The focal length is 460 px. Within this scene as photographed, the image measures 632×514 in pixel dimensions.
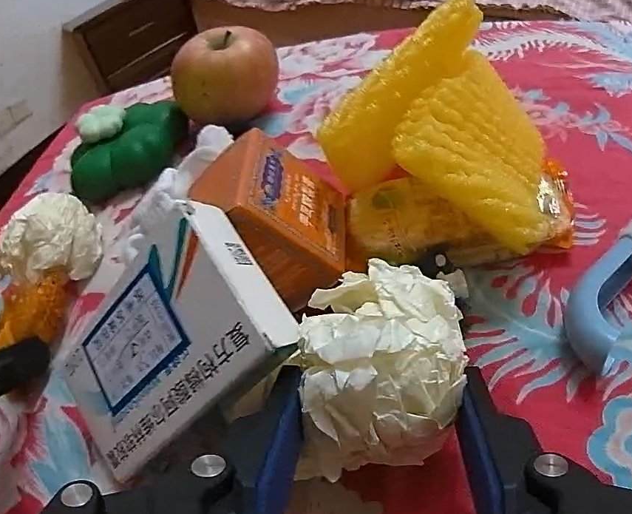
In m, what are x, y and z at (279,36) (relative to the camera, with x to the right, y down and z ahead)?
(-0.115, -0.587, 1.126)

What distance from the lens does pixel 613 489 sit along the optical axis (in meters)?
0.064

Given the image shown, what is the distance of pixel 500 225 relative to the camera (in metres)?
0.139

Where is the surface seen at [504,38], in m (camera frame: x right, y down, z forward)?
(0.143, -0.174, 0.309)

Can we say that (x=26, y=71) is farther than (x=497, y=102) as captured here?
Yes

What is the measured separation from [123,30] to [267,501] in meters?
1.658

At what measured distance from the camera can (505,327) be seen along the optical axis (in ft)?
0.494

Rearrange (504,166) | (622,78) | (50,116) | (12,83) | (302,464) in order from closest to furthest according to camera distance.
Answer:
(302,464) < (504,166) < (622,78) < (12,83) < (50,116)

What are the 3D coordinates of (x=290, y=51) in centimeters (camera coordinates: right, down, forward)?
(-2.6, -17.9, 37.2)

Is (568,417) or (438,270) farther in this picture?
(438,270)

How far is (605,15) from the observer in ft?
1.641

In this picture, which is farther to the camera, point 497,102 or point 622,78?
point 622,78

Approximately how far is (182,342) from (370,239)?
80 millimetres

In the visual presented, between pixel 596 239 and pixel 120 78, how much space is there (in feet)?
5.379

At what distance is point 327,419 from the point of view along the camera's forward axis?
104 millimetres

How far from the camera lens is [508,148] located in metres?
0.154

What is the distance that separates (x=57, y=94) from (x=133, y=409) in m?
1.925

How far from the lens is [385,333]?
105 millimetres

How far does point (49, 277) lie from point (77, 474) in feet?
0.336

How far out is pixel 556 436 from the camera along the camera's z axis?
11.9 cm

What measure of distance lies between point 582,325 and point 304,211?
0.328 feet

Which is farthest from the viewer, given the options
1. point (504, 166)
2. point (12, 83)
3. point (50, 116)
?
point (50, 116)

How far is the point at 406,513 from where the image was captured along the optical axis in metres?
0.119
